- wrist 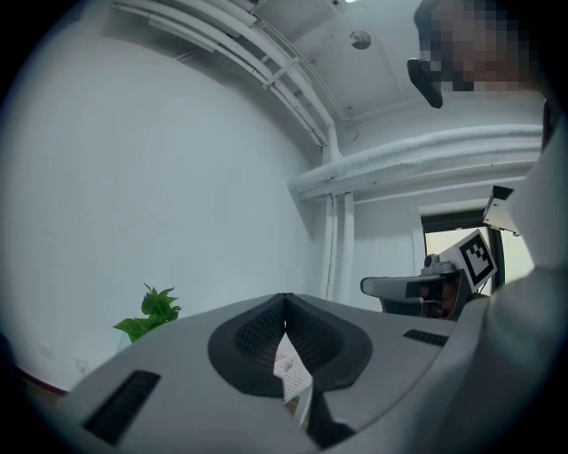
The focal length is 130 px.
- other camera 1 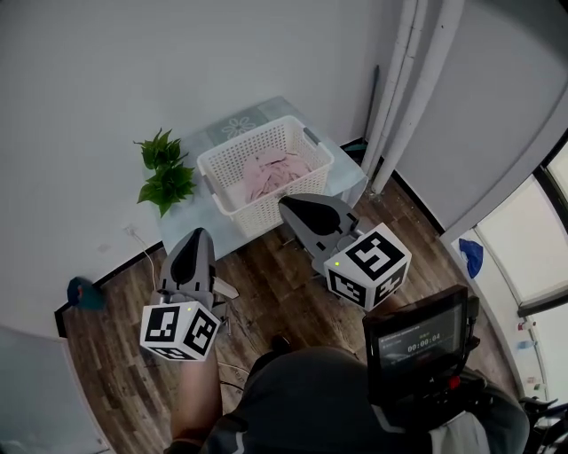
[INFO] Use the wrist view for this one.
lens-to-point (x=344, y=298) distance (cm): 98
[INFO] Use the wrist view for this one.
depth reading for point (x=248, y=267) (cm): 95
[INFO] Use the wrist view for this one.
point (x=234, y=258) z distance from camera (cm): 88
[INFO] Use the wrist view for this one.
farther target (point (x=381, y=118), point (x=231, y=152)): point (x=381, y=118)
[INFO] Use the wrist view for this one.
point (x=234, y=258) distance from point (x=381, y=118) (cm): 228
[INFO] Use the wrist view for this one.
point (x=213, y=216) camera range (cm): 80
